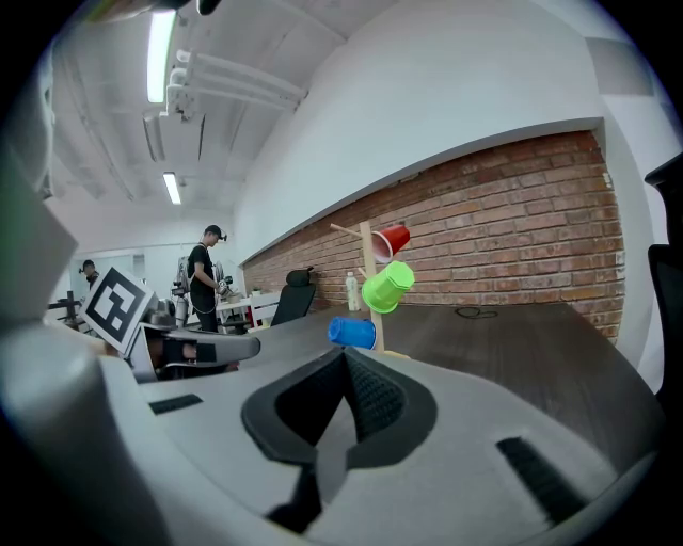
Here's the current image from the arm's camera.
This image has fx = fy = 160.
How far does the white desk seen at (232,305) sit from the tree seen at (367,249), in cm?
194.5 centimeters.
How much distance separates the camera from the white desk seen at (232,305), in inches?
64.8 inches.
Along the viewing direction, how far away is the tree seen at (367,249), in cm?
32.7 centimeters.
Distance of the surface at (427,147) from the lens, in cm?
56.0 centimeters.
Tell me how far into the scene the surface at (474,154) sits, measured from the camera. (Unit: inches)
20.3 inches.
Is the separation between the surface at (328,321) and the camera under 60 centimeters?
Nope.
